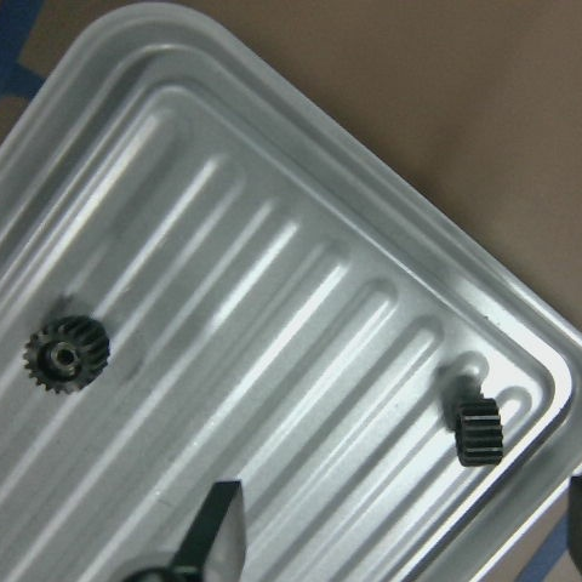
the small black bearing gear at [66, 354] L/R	left
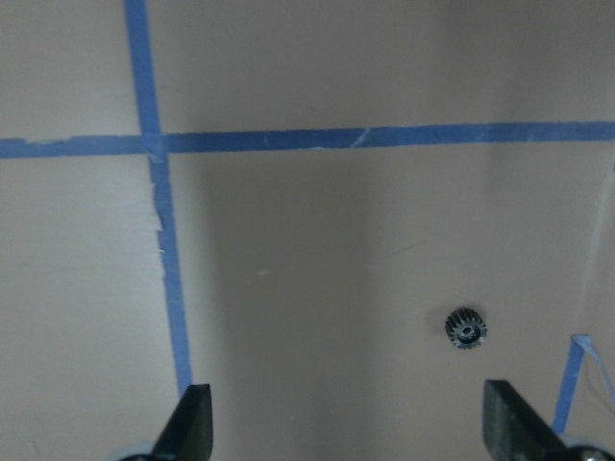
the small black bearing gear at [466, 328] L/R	right
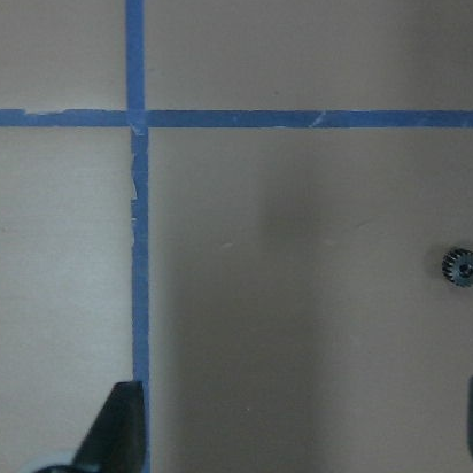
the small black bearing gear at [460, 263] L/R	right
